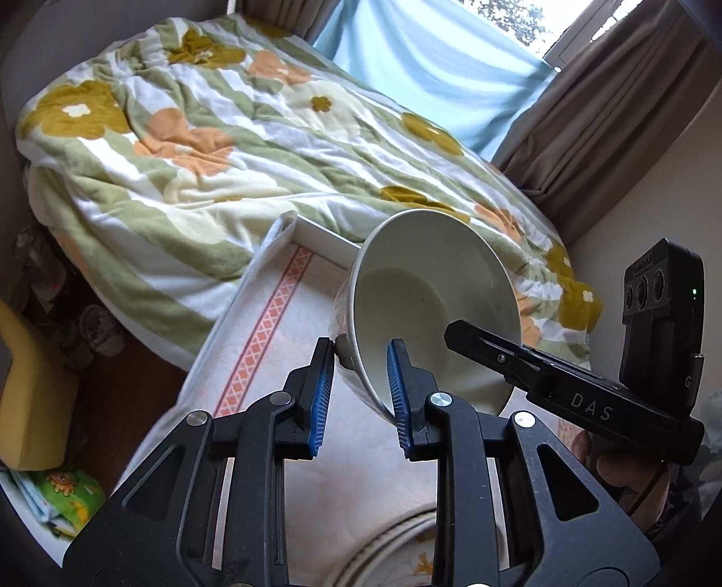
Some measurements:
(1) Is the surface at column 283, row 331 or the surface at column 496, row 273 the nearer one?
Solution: surface at column 496, row 273
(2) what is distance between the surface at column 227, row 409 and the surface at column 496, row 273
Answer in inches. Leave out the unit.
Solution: 8.8
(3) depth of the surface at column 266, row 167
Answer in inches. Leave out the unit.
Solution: 22.3
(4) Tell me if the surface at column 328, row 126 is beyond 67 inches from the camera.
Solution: no
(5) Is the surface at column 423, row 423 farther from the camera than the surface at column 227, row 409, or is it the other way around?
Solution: surface at column 227, row 409
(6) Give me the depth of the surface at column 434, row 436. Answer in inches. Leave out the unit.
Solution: 2.8
